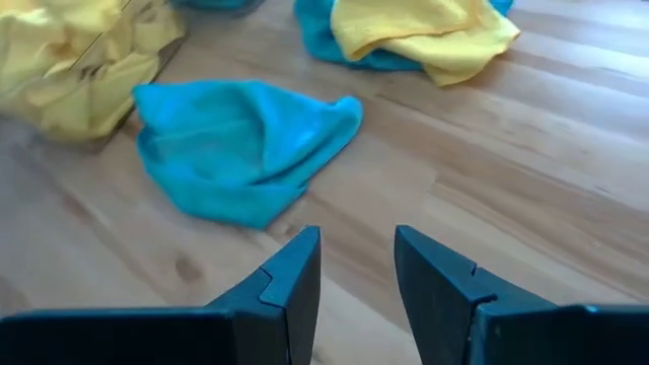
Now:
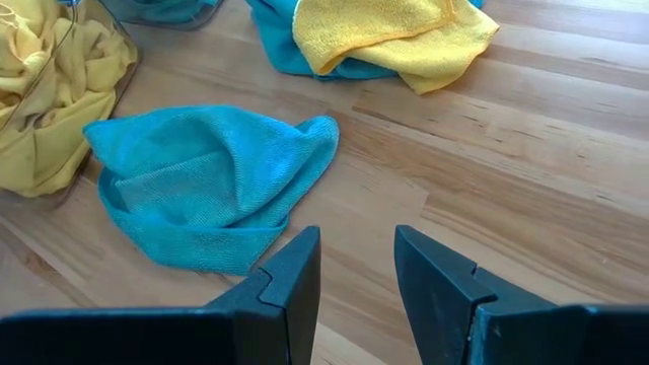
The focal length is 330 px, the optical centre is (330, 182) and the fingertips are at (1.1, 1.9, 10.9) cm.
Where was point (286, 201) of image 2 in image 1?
[308, 167]
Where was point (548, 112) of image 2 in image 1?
[558, 111]
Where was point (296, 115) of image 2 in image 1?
[325, 95]
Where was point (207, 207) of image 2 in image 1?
[235, 166]
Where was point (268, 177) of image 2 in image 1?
[294, 145]
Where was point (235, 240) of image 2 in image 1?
[257, 197]
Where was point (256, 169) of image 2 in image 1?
[283, 137]
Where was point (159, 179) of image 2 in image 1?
[194, 139]
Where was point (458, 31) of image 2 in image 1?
[481, 34]
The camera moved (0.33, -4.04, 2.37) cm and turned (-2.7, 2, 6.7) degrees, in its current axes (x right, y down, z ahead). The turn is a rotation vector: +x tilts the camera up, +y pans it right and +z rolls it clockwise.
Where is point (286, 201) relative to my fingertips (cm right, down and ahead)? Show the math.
Match in image 1: (308, 167)
Lens distortion: small
With the camera's turn undone = (308, 167) rotated by (2.7, -2, -6.7) degrees = (294, 155)
Shift in y = 155 − 201 = -46 px
Pixels from centre = 155 − 182 = -27 px
Depth = (focal length × move down − pixels from centre × move ahead) ÷ shift = (330 × (-4.04) − (-27) × 2.37) ÷ (-46) = (-1333.2 − (-63.99)) ÷ (-46) = -1269.21 ÷ (-46) = 27.6 cm
Right of the camera = (x − centre x) × depth ÷ focal length = (286 − 330) × 27.6 ÷ 330 = -3.7 cm
Down from the camera = (y − centre y) × depth ÷ focal length = (201 − 182) × 27.6 ÷ 330 = 1.6 cm
From the fingertips = (right, down, depth) − fingertips = (-3.7, 1.6, 27.6) − (1.1, 1.9, 10.9) = (-4.8, -0.3, 16.7) cm
Would the fingertips close on that exact spot? no
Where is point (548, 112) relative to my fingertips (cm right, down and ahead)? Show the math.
Match in image 1: (558, 111)
Lens distortion: small
With the camera's turn undone = (558, 111) rotated by (2.7, -2, -6.7) degrees = (534, 71)
Shift in y = 71 − 112 = -41 px
Pixels from centre = 71 − 182 = -111 px
Depth = (focal length × move down − pixels from centre × move ahead) ÷ shift = (330 × (-4.04) − (-111) × 2.37) ÷ (-41) = (-1333.2 − (-263.07)) ÷ (-41) = -1070.13 ÷ (-41) = 26.1 cm
Right of the camera ≈ 17.4 cm
Down from the camera ≈ -5.7 cm
From the fingertips = (right, down, depth) − fingertips = (17.4, -5.7, 26.1) − (1.1, 1.9, 10.9) = (16.3, -7.6, 15.2) cm
Would the fingertips close on that exact spot? no
